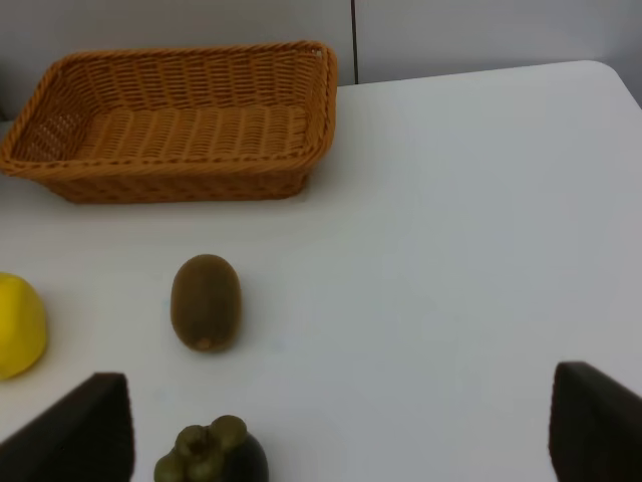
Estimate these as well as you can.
Find the distance between the point at (421, 399) and the camera. No need to be exact. -> 40 cm.
What is the distance between the camera and the point at (354, 194)? No need to be exact. -> 55 cm.
Give me the depth of the point at (569, 355). No need to be exact. -> 42 cm.
Of the point at (317, 326) and the point at (112, 462), which sits deeper in the scene? -> The point at (317, 326).
